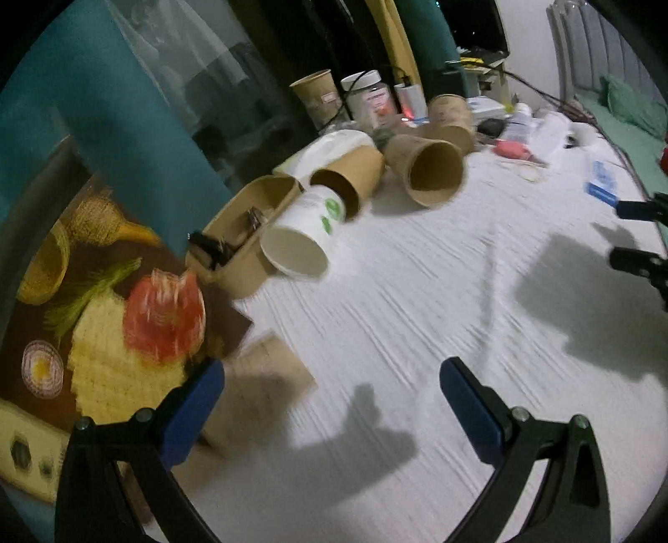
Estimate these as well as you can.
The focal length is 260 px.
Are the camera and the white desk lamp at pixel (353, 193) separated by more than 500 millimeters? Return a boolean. I'd need a view that shows the white desk lamp, and this one doesn't.
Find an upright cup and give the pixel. (317, 98)
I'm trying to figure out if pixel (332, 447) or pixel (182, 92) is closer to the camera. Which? Pretty sure it's pixel (332, 447).
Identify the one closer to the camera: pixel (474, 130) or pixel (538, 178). Pixel (538, 178) is nearer the lens.
